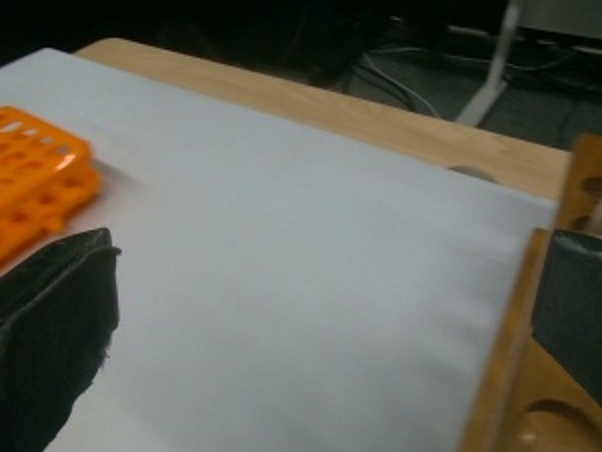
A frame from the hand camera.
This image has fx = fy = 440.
**depth of the spot at pixel (17, 153) relative to the spot at pixel (139, 403), how much more
(in millimeters)**
Looks like 83 mm.

**Compute the depth of the spot at pixel (429, 15) in camera coordinates. (in millimeters)**
1613 mm or so.

**Is the spot at pixel (297, 185) more distant from the camera than 550 mm?**
no

**What is the depth value of the spot at pixel (41, 379), in millimeters?**
63 mm, roughly.

**Give me the range from the camera to the spot at pixel (331, 409). (in millimeters)**
About 218 mm.

**Find the depth of the spot at pixel (51, 61). (in millimeters)**
530 mm, roughly.

